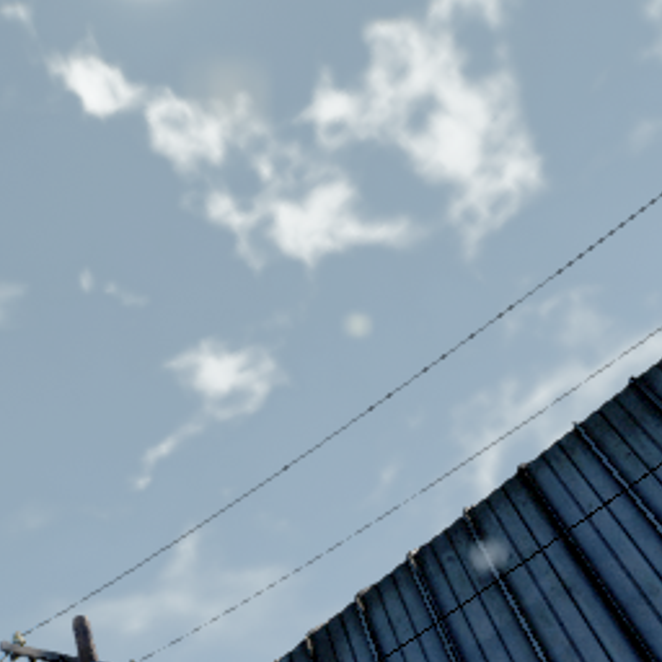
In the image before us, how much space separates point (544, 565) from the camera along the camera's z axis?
14400mm

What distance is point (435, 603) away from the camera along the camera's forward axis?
15451 mm

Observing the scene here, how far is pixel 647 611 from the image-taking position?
12539 mm

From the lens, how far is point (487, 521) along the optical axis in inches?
627

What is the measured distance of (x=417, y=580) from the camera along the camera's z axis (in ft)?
52.4

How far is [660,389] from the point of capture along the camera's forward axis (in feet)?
49.9

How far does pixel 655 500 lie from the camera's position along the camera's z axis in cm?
1375

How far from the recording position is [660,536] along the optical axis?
13242mm
